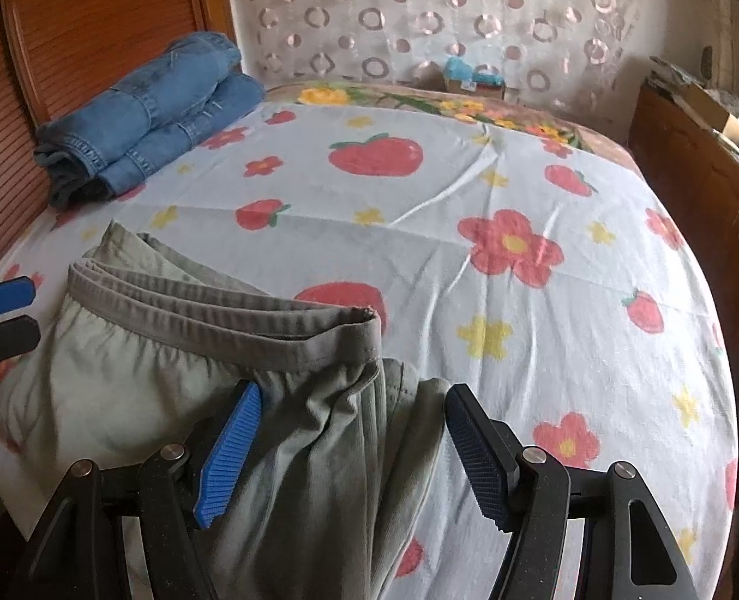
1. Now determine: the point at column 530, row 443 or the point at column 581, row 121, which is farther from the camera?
I think the point at column 581, row 121.
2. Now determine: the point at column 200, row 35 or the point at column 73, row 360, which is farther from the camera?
I think the point at column 200, row 35.
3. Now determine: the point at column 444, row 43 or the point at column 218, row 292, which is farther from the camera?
I think the point at column 444, row 43.
